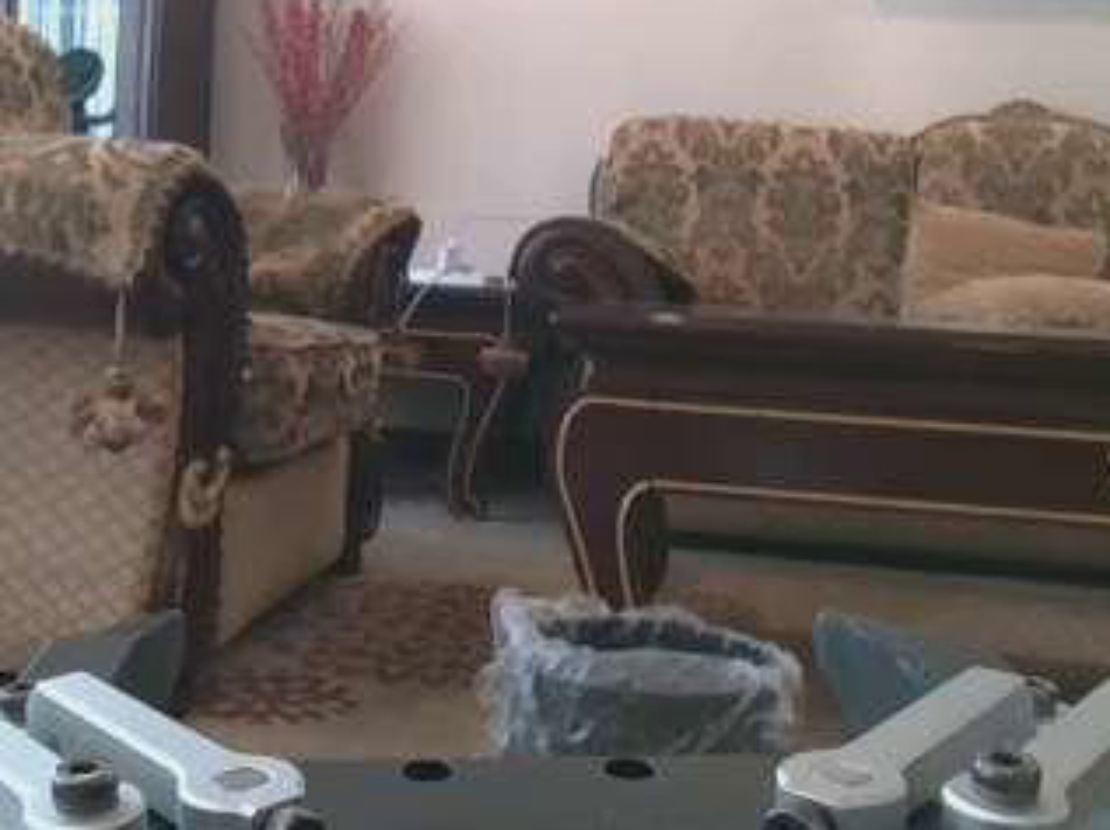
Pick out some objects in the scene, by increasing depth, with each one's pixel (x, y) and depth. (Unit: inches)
- trash can: [569, 674]; 38.9 in
- wooden side table: [453, 330]; 115.8 in
- beige pillow: [947, 246]; 123.4 in

